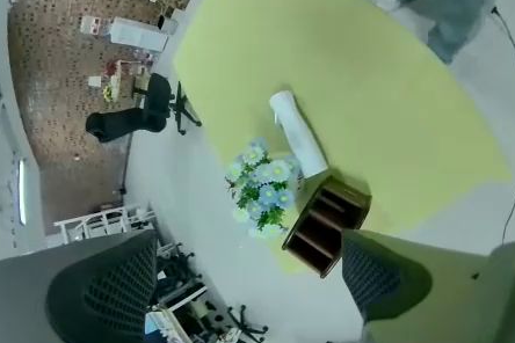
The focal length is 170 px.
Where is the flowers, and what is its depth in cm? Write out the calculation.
Pixel: (262, 183)
Opposite edges: (225, 178), (294, 199)
Span in the image = sqrt((294 - 225)**2 + (199 - 178)**2) = 72 px
True span ~ 12.8 cm
Depth = focal length * true span / span in the image = 170 * 12.8 / 72 = 30.2 cm
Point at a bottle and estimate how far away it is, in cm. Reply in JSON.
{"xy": [299, 131], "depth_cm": 35.4}
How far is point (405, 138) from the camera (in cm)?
26.4
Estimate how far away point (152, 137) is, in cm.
291.5
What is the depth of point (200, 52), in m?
0.608
